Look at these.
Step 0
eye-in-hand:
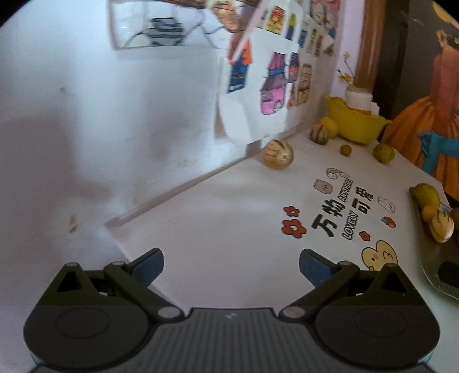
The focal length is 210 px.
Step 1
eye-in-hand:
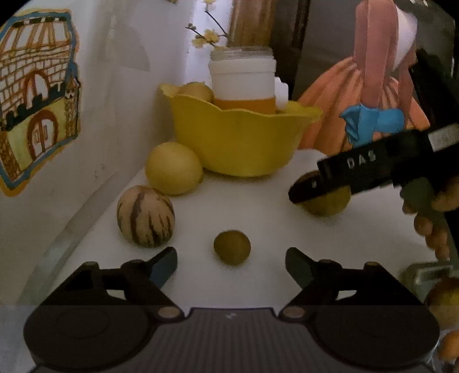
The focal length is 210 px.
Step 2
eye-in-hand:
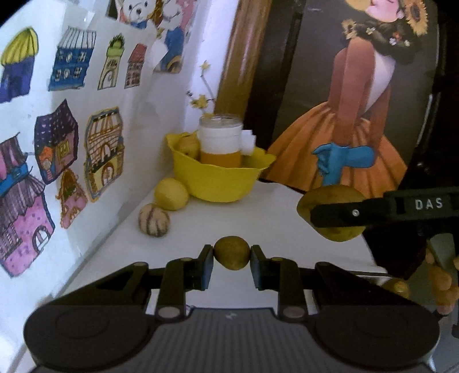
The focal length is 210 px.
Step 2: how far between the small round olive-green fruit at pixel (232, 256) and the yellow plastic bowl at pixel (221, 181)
238 millimetres.
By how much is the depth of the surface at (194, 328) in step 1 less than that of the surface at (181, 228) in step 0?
168 millimetres.
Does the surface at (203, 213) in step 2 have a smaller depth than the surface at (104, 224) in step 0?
No.
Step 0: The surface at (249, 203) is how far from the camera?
267 millimetres.
